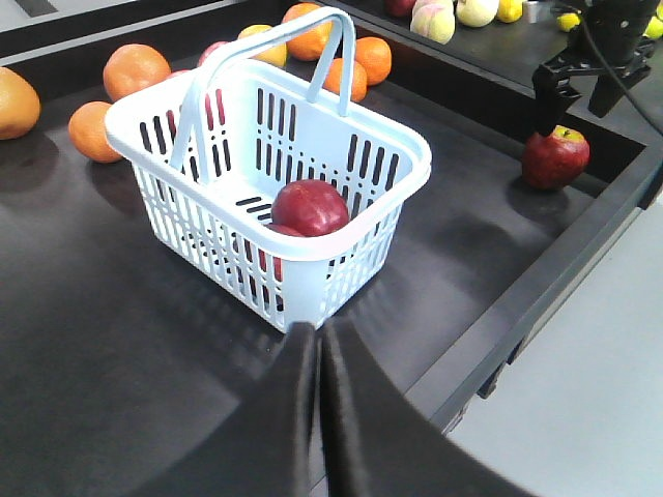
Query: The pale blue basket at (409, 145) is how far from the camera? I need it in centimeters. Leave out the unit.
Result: 46.9
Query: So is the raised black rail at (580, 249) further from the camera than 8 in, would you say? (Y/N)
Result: Y.
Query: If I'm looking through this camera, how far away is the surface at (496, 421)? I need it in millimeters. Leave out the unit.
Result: 1085
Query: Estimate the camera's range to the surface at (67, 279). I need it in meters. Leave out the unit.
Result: 0.518
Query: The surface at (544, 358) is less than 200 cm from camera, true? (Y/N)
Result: Y.
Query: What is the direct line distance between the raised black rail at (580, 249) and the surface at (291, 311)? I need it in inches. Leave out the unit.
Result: 10.7
